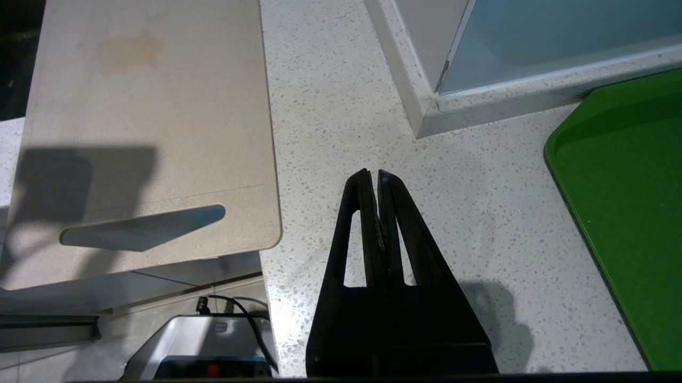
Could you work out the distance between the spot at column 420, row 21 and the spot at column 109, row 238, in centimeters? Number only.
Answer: 38.0
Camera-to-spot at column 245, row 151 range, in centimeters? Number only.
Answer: 37.0
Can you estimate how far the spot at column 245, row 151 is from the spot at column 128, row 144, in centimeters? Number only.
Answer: 12.9
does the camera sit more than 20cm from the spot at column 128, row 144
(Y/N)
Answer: Y.
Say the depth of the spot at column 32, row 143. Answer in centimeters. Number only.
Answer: 37.0
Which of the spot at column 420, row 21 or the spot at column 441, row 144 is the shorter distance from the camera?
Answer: spot at column 420, row 21
